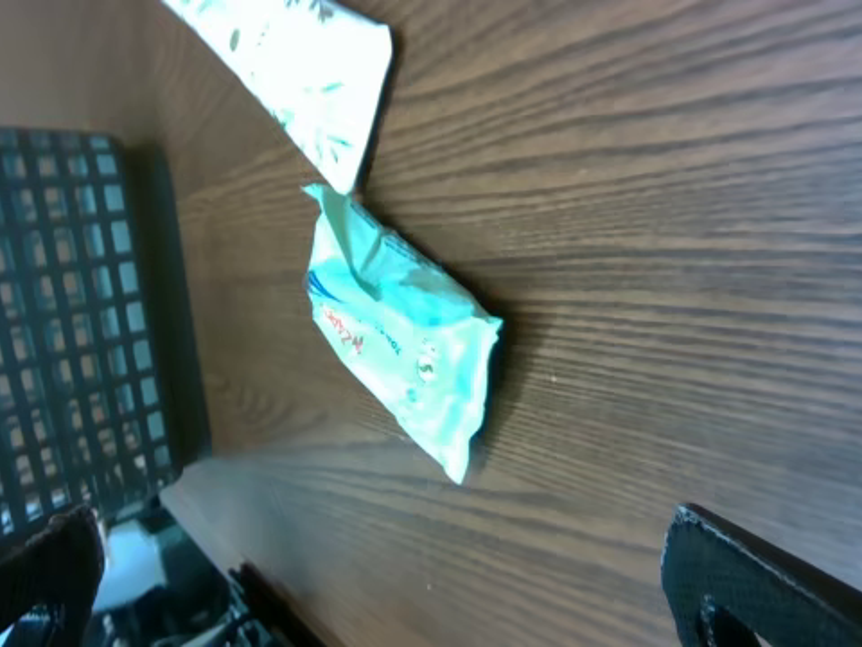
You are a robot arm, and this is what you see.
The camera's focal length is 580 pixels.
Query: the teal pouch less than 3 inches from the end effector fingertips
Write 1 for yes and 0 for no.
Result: 0
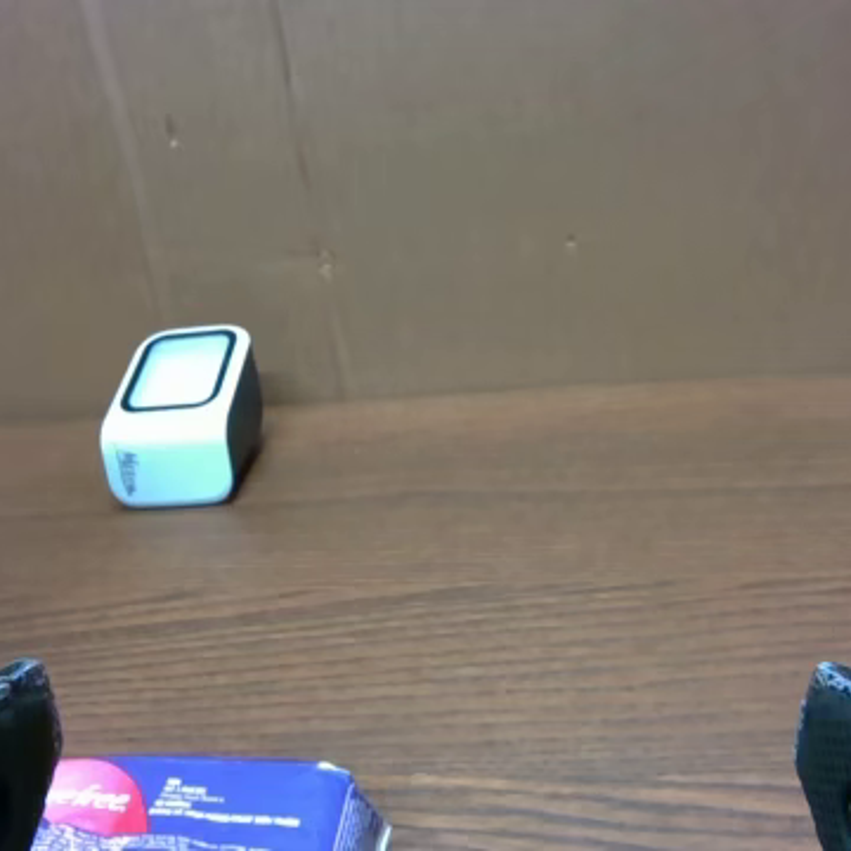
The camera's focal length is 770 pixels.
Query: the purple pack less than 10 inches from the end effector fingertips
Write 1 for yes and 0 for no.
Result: 1
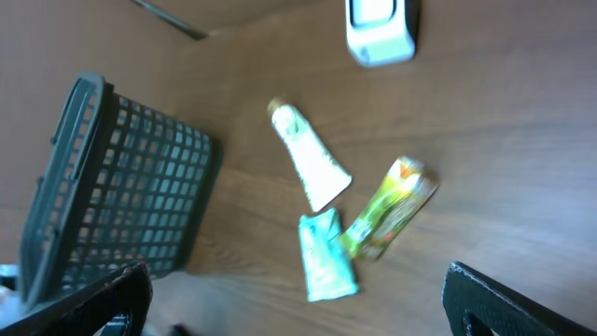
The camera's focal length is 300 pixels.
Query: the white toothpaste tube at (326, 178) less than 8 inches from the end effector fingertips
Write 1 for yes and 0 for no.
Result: 0
